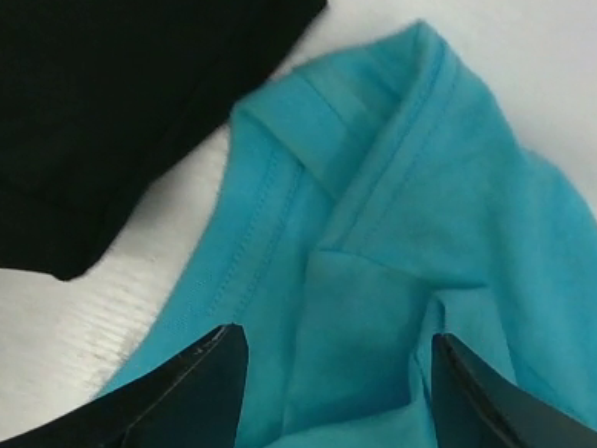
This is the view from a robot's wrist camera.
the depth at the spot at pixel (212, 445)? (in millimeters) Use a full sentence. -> Relative to the camera, the spot at pixel (212, 445) sits at a depth of 120 millimeters.
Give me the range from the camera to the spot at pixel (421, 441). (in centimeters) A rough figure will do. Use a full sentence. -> The range from the camera to the spot at pixel (421, 441) is 18 centimeters.
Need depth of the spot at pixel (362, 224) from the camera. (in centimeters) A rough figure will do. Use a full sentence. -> The distance from the camera to the spot at pixel (362, 224) is 18 centimeters.
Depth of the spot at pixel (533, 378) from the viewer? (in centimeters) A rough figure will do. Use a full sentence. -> The spot at pixel (533, 378) is at a depth of 19 centimeters.
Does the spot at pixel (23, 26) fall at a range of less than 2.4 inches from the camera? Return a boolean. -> False
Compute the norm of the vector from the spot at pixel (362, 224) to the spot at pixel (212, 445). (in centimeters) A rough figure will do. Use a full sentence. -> Taking depth into account, the spot at pixel (362, 224) and the spot at pixel (212, 445) are 8 centimeters apart.
